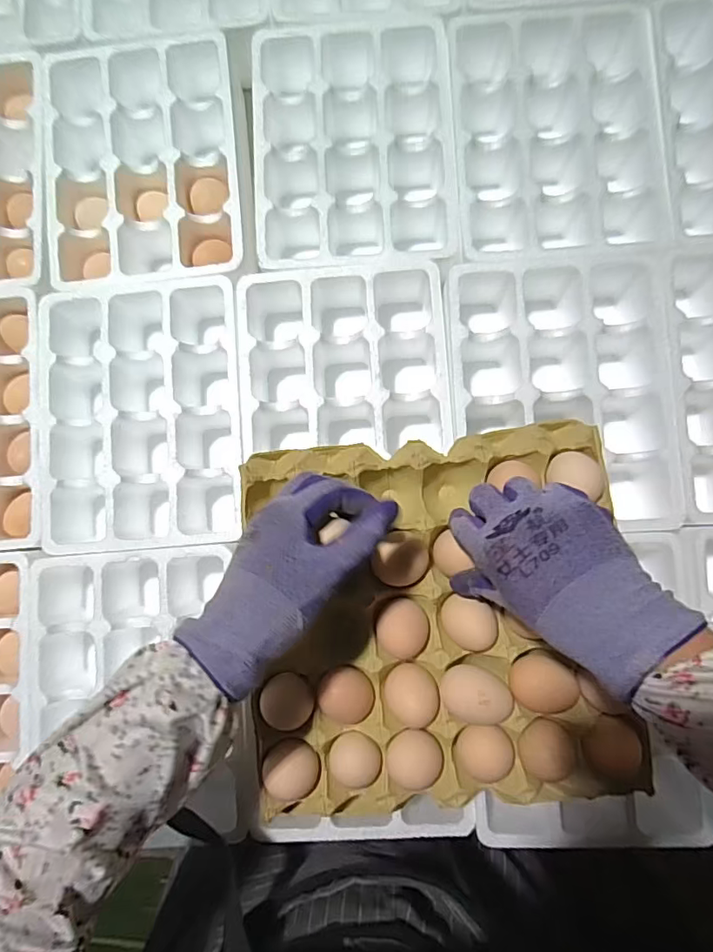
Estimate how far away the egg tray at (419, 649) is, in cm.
39.4
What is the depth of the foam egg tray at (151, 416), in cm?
49.5
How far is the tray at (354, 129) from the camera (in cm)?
50.4
